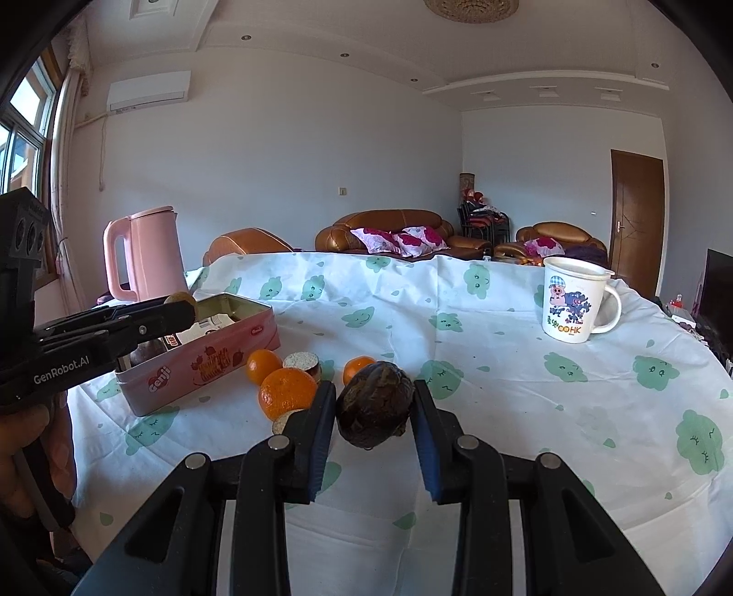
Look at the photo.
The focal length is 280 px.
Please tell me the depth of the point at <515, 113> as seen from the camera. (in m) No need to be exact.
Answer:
3.1m
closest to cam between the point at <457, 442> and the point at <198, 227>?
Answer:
The point at <457, 442>
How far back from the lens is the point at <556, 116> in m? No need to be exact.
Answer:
2.7m
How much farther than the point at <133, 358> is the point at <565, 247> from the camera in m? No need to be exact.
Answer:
2.7m
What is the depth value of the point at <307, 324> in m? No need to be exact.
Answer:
0.4m
